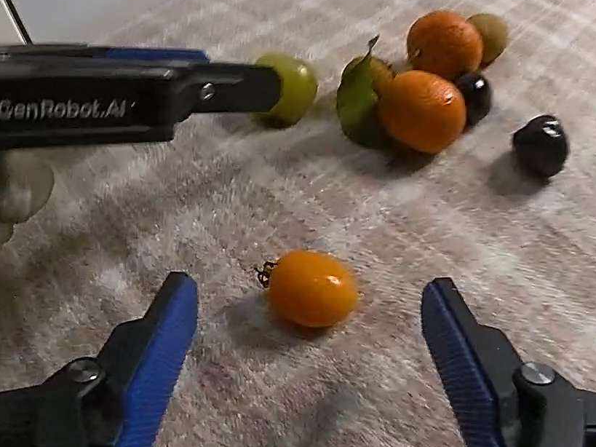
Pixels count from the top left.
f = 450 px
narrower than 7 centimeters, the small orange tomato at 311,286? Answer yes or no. Yes.
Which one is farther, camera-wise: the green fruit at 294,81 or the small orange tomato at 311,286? I think the green fruit.
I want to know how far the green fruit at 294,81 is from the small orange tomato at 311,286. That's roughly 4 inches.
